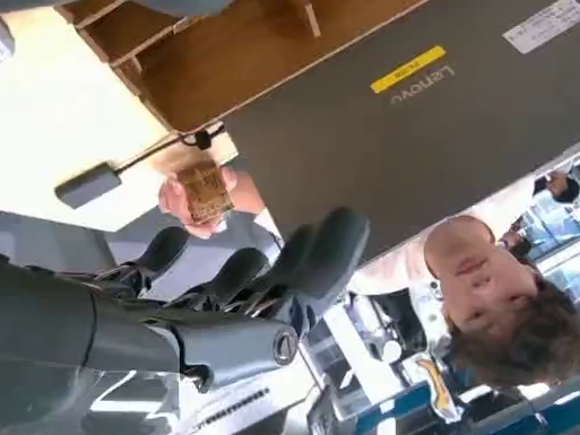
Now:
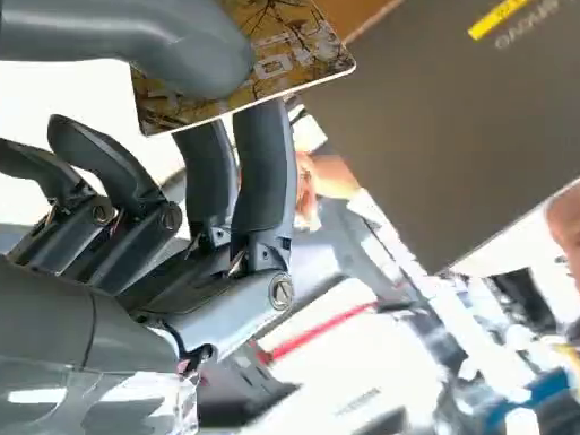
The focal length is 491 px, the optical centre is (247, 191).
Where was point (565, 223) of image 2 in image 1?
[442, 255]
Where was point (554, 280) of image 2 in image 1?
[426, 303]
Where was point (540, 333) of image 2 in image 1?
[410, 350]
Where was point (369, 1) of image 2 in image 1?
[290, 62]
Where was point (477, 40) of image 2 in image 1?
[378, 93]
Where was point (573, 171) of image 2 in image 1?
[435, 216]
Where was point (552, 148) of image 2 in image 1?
[422, 195]
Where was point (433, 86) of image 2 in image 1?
[338, 127]
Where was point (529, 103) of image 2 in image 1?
[411, 155]
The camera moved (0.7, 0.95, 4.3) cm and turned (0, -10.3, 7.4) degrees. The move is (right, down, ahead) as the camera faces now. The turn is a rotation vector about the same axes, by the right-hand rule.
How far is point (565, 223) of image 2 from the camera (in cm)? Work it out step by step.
Match in image 1: (442, 255)
Lens distortion: small
Without the rotation = (442, 255) rotated by (0, 10.3, -7.4) degrees = (561, 227)
Parallax in x = 561 - 565 = -4 px, too small to triangulate
Estimated depth: about 75.2 cm
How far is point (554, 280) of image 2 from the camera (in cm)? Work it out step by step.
Match in image 1: (426, 303)
Lens distortion: small
Without the rotation = (426, 303) rotated by (0, 10.3, -7.4) degrees = (549, 281)
Parallax in x = 549 - 554 = -5 px, too small to triangulate
Estimated depth: about 183.9 cm
